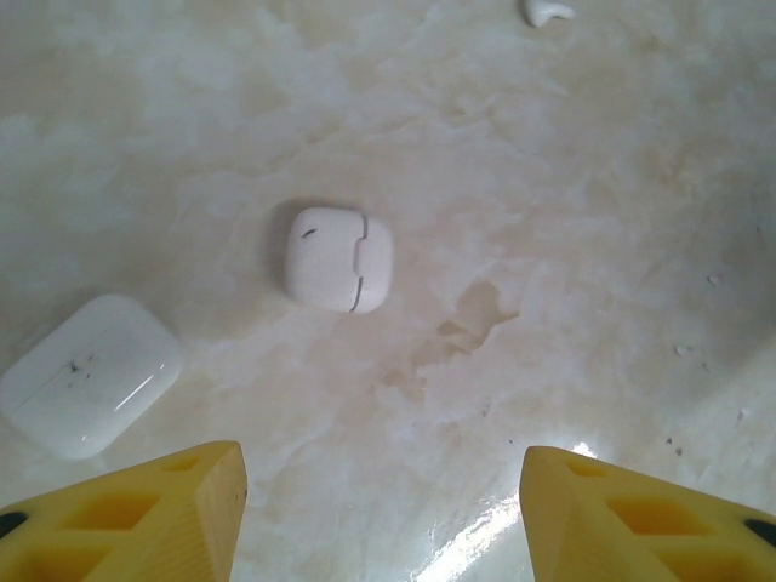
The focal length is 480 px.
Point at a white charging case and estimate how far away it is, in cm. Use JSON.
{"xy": [92, 376], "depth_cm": 17.3}
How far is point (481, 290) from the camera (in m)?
0.241
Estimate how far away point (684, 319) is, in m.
0.272
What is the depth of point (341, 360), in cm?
21.8
